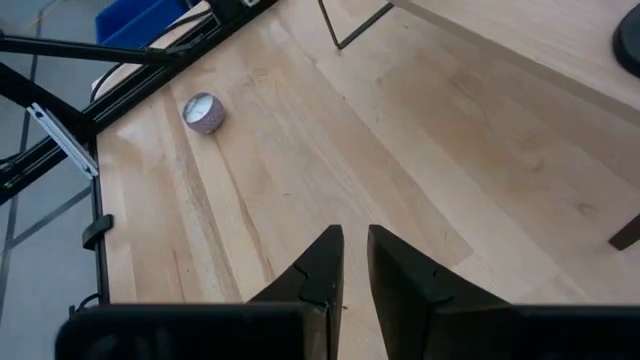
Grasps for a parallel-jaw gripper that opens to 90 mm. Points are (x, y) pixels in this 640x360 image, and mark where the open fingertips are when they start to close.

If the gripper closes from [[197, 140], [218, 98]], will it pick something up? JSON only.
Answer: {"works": true}

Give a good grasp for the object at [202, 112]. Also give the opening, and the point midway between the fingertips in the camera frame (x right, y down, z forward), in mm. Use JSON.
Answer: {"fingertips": [[191, 136], [227, 99]], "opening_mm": 82, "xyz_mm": [-180, -100, 516]}

